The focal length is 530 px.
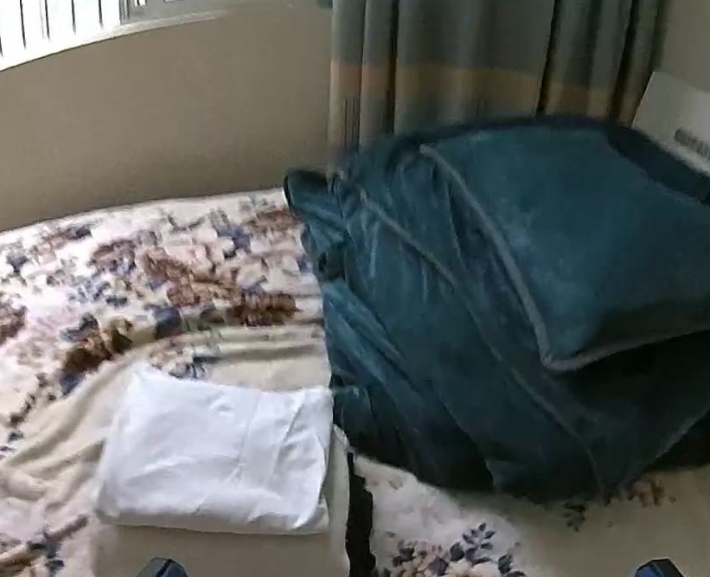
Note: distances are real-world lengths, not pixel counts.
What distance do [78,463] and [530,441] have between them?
1.636ft

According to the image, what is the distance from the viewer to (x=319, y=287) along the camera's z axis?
0.819 m

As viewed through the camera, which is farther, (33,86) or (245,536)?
(33,86)

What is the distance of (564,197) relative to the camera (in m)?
0.601

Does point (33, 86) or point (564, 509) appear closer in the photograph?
point (564, 509)

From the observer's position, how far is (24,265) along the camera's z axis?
3.156 feet

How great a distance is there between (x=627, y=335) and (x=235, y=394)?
13.97 inches

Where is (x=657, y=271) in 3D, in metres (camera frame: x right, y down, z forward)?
(0.284, -0.029, 0.449)

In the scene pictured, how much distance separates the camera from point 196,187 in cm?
129.8

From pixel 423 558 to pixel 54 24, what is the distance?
153.5cm

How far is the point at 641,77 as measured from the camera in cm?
110.0

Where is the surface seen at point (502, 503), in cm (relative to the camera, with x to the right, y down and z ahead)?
(15.5, 22.1, 50.6)

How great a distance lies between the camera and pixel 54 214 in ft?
4.118

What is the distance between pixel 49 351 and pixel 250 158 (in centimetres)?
72.6

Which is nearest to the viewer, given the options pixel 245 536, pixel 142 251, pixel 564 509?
pixel 245 536

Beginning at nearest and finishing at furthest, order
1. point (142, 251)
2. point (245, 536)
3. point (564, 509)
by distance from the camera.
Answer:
1. point (245, 536)
2. point (564, 509)
3. point (142, 251)

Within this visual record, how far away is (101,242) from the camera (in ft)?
3.281

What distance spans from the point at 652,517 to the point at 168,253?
87.0 cm

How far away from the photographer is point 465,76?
1.132 metres

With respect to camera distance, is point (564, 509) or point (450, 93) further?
point (450, 93)

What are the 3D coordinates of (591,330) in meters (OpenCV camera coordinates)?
(0.215, 0.031, 0.450)

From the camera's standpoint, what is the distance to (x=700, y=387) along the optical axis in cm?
46.6

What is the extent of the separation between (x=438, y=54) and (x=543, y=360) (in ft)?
2.921
